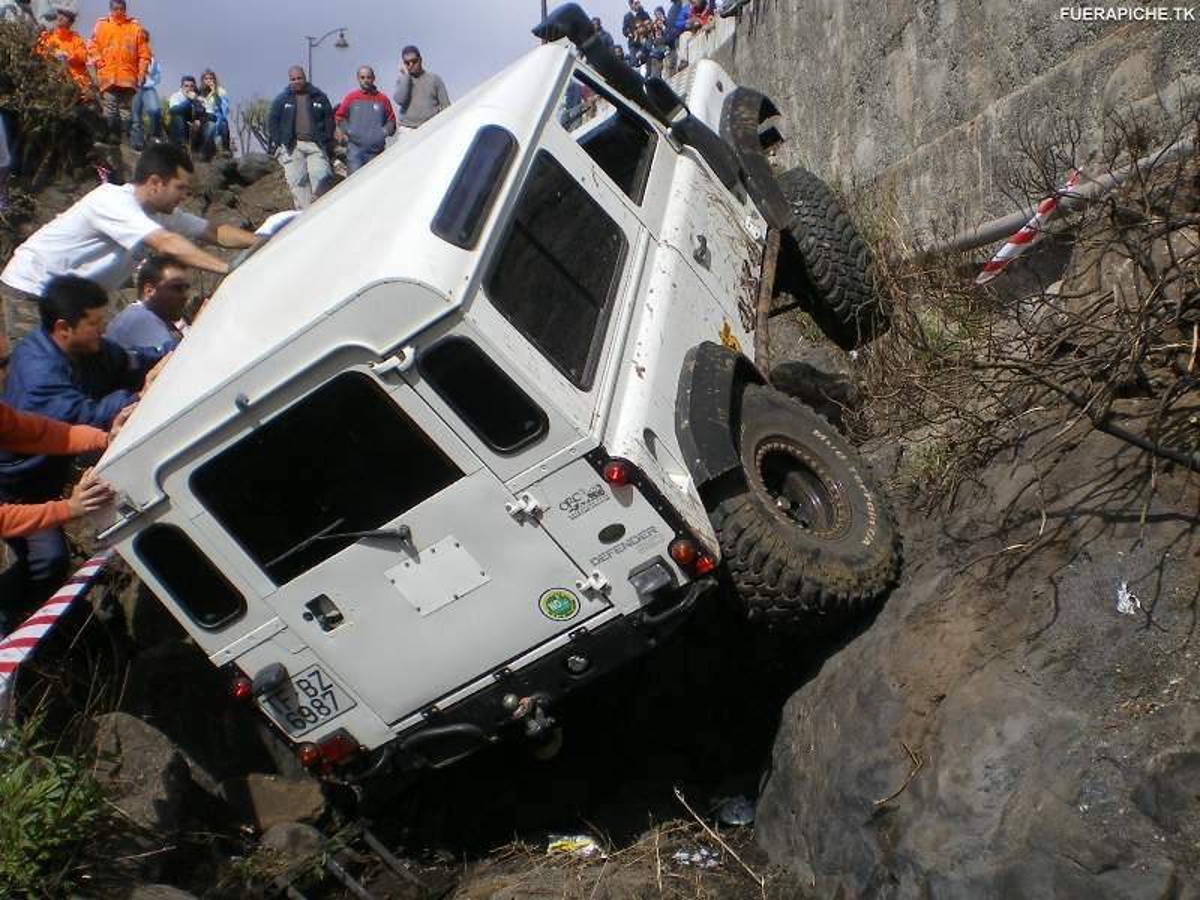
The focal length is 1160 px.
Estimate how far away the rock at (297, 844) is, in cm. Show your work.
Edge pixels: (261, 841), (325, 841)
Actual size ~ 27.6 cm
Apparent size = 325 - 261 = 64 px
Depth = focal length * actual size / apparent size = 1160 * 27.6 / 64 = 500.2 cm
